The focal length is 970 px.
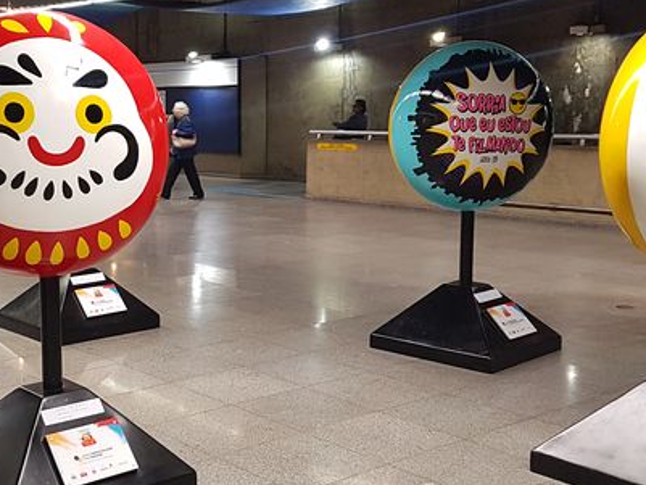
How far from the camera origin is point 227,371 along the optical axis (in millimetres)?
5345

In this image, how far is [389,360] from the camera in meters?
5.64

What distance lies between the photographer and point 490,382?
523 cm

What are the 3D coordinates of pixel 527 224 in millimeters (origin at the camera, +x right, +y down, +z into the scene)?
(2360, -213, 11667)

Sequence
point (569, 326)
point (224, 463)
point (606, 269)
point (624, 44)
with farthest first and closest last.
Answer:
1. point (624, 44)
2. point (606, 269)
3. point (569, 326)
4. point (224, 463)

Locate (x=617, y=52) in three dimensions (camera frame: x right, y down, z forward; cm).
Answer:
(383, -250, 1319)

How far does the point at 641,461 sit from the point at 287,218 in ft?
28.5

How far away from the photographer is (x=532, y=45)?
46.4ft

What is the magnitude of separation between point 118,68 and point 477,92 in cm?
255

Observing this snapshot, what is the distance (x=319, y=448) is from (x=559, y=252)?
5973 mm

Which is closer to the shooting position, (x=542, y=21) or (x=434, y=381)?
(x=434, y=381)

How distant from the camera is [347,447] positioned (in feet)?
13.9

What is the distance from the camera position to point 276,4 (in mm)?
14691

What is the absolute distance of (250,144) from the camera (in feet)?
61.6

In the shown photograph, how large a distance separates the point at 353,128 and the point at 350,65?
99.5 inches

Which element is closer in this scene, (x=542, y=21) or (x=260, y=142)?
(x=542, y=21)

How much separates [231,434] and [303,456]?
41 centimetres

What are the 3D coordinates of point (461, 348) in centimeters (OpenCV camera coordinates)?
(75, 58, 548)

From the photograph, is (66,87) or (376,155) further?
(376,155)

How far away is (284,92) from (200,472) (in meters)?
14.6

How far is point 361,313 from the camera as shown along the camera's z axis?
6.83m

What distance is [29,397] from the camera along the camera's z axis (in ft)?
11.4

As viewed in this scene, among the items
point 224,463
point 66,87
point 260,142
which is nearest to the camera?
point 66,87
